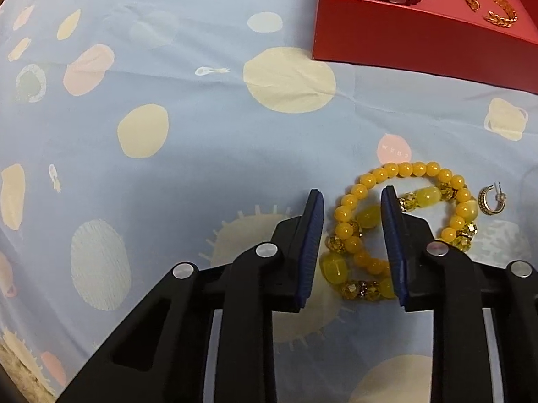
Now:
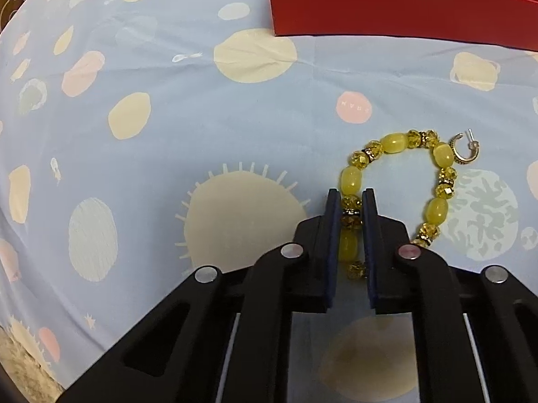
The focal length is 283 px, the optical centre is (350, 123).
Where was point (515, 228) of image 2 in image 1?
hidden
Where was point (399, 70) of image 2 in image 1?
[438, 114]
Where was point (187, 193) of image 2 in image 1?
[212, 232]
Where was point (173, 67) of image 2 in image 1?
[197, 81]
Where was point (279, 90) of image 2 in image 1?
[317, 125]
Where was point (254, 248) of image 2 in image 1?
hidden
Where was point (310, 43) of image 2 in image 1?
[349, 73]
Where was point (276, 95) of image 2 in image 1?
[313, 130]
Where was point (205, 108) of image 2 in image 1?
[234, 136]
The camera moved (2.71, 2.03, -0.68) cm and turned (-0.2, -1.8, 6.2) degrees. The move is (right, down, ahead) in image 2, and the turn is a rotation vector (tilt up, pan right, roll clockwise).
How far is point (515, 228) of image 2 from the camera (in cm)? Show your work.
Match in image 1: hidden, so can't triangulate
Depth ≈ 12.7 cm
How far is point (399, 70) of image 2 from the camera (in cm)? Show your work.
Match in image 1: (438, 114)
Lens distortion: small
With the camera's turn undone = (438, 114) rotated by (0.2, 1.8, -6.2) degrees = (446, 103)
Parallax in x = 446 - 399 = 47 px
Pixels from centre = 446 - 350 = 96 px
Depth = (focal length × move right - pixels from centre × move ahead) / parallax = (283 × 2.71 - 96 × (-0.68)) / 47 = (766.93 - (-65.28)) / 47 = 832.21 / 47 = 17.7 cm
